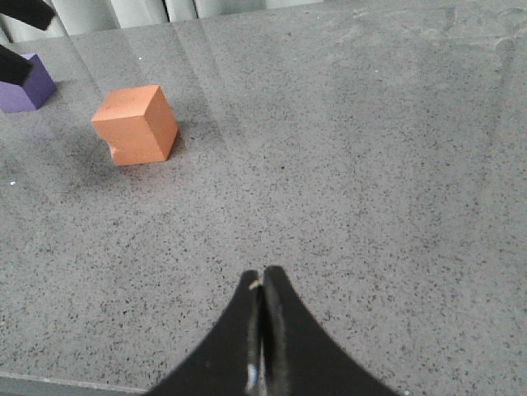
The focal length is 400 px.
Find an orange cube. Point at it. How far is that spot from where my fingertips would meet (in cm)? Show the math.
Where the fingertips would meet: at (271, 299), depth ≈ 11.7 cm
Orange cube: at (134, 120), depth ≈ 40.8 cm
Forward = object depth - fingertip depth = 40.8 - 11.7 = 29.1 cm
Right of the fingertips ≈ -13.0 cm
Down from the fingertips ≈ -10.0 cm
Total distance = √(forward² + right² + down²) = √(29.1² + (-13.0)² + (-10.0)²) = 33.4 cm
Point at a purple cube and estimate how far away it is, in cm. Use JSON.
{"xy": [26, 98], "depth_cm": 58.5}
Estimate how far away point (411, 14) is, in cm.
58.0
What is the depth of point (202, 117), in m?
0.495
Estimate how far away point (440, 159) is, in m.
0.365
